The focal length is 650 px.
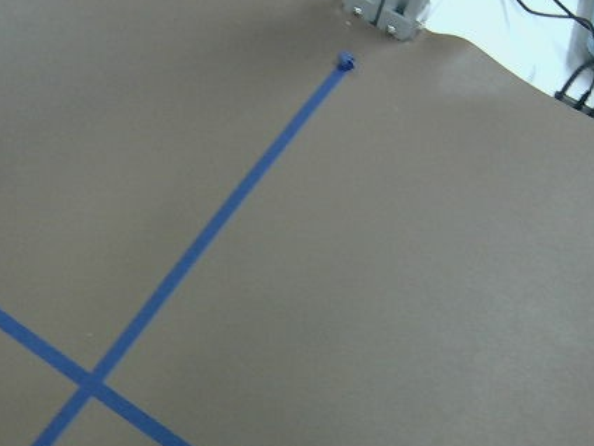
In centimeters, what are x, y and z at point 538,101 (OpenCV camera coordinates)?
(19.7, -9.9, 55.6)

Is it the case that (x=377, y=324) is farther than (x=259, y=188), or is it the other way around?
(x=259, y=188)

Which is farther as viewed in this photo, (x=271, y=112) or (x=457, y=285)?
(x=271, y=112)

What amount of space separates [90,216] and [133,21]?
0.186 metres

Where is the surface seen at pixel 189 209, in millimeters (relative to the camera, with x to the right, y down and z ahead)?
(-77, -10, 462)

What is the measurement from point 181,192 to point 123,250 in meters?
0.061

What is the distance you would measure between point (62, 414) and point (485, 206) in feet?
1.092

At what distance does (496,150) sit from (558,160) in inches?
1.93

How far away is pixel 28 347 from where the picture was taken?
39.7 centimetres

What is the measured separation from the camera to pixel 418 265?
0.467 m

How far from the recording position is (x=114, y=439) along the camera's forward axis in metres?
0.378

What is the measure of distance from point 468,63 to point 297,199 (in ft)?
0.665

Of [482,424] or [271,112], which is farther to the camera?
[271,112]

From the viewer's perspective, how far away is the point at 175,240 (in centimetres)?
44.9

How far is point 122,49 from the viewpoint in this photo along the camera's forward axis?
0.524 m

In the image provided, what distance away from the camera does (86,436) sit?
0.377 meters

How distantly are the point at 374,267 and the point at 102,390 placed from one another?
203 millimetres

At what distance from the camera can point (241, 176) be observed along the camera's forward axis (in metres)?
0.482

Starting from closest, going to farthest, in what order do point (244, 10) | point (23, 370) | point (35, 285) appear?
point (23, 370), point (35, 285), point (244, 10)

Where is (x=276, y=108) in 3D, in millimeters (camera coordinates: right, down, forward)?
(-16, -90, 516)

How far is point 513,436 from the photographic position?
16.43 inches

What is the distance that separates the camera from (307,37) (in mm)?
557

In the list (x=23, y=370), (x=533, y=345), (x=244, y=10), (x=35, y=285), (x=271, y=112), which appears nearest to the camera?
(x=23, y=370)
